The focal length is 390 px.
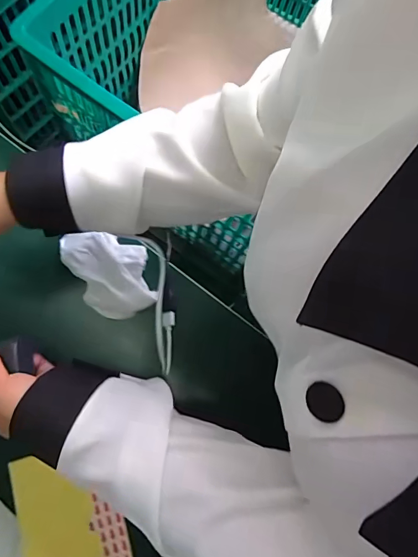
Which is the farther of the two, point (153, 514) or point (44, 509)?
point (44, 509)

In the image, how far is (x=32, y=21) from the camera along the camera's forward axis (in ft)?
1.454

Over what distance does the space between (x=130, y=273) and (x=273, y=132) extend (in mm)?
235

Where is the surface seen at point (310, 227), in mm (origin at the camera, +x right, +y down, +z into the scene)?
(48, -26, 197)

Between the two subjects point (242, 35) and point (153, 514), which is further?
point (242, 35)

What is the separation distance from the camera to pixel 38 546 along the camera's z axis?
38.0 centimetres

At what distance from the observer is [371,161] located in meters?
0.174

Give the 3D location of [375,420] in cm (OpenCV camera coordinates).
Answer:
(7.2, 6.1, 19.1)

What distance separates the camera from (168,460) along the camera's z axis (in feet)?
0.919

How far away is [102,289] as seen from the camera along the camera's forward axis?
42.7 cm

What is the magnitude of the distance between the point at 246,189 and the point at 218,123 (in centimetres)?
5.3

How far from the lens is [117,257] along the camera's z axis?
1.409 ft

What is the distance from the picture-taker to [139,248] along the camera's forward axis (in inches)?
17.31

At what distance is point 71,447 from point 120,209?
0.602ft

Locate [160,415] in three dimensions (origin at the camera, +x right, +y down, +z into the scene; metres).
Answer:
(-0.040, 0.104, 0.310)

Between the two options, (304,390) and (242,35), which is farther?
(242,35)

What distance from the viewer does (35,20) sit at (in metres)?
0.446

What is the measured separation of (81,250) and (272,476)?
0.286 metres

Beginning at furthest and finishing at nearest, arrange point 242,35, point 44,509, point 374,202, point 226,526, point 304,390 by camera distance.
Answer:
point 242,35
point 44,509
point 226,526
point 304,390
point 374,202

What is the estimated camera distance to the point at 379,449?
18.5 cm

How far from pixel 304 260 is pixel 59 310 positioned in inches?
14.46

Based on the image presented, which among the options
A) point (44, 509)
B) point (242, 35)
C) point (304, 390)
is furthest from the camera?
point (242, 35)

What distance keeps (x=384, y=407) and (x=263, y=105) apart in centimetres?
18.8
